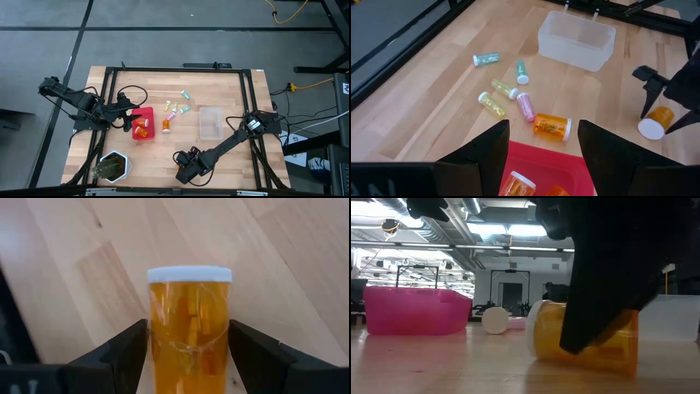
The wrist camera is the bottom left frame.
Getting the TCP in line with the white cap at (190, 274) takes 0.00 metres to the left and 0.04 metres up.
